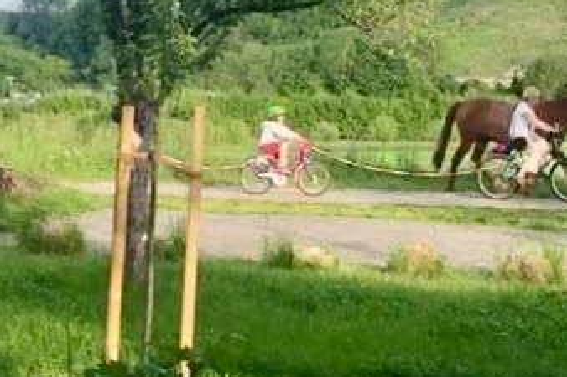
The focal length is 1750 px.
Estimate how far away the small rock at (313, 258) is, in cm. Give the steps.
Edges: (294, 254), (337, 261)
Physical span ~ 34.8 cm
Span in pixels = sqrt((337 - 294)**2 + (261 - 254)**2) = 44 px
Distance from the camera = focal length * physical span / span in pixels = 1750 * 34.8 / 44 = 1384.1 cm
